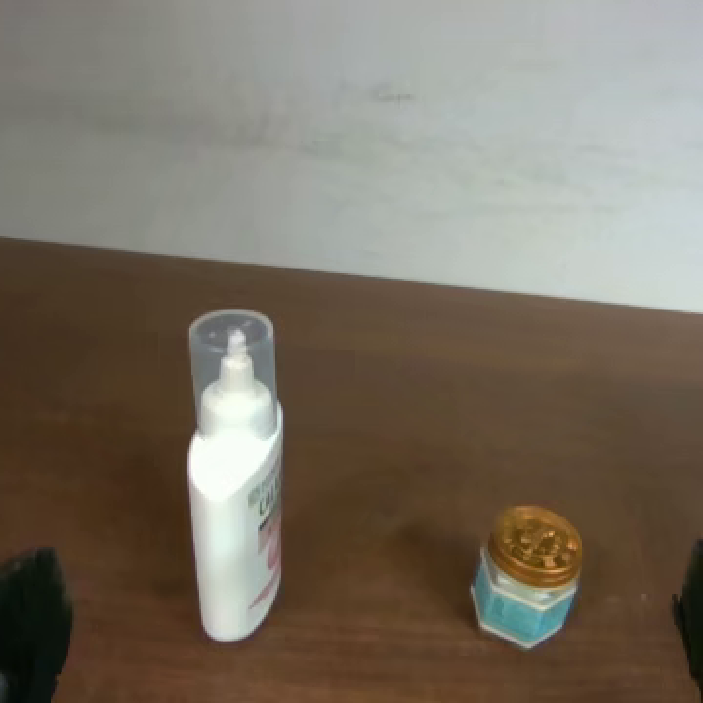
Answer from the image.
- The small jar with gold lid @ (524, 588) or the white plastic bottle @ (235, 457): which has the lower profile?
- The small jar with gold lid.
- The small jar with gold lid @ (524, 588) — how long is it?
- 6.1 cm.
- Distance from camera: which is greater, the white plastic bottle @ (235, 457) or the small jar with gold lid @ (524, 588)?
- The small jar with gold lid.
